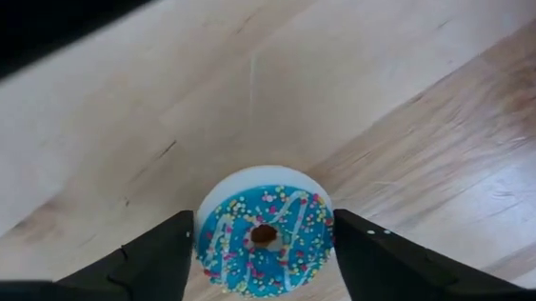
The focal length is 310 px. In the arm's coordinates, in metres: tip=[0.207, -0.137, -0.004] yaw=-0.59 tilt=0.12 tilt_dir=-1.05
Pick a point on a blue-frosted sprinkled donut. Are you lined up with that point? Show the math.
Blue-frosted sprinkled donut: at (263, 242)
Where the gripper would land: (266, 225)
Gap right in the picture ≈ -0.002 m
Gap up in the picture ≈ 0.000 m
Picture right, in the arm's axes = (cos(yaw), sin(yaw)) = (cos(-0.59), sin(-0.59)) = (0.831, -0.556)
Picture up, in the arm's axes = (-sin(yaw), cos(yaw)) = (0.556, 0.831)
Move = gap right × picture right + gap up × picture up = -0.002 × (0.831, -0.556) + 0.000 × (0.556, 0.831) = (-0.002, 0.001) m
New position = tip + move = (0.207, -0.137) + (-0.002, 0.001) = (0.205, -0.136) m
Length of the move = √((-0.002)² + 0.001²) = 0.002 m
Lined up (within 0.02 m)? 0.002 < 0.02, so yes
